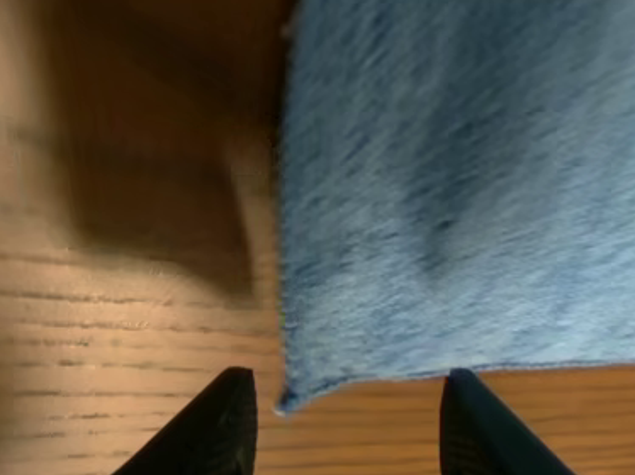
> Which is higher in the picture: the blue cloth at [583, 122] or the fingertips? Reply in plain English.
The blue cloth at [583, 122] is higher in the picture.
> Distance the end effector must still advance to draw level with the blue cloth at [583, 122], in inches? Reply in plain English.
To be level with the blue cloth at [583, 122], the gripper must still advance 1.4 inches.
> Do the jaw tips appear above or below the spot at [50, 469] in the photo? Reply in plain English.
The jaw tips appear above the spot at [50, 469] in the photo.
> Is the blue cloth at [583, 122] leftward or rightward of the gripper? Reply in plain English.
Relative to my fingers, the blue cloth at [583, 122] is on my right.
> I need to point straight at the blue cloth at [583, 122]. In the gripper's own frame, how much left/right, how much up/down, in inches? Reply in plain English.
To center the blue cloth at [583, 122] on the tool axis, the gripper moves 1.9 inches to the right and 1.5 inches up.
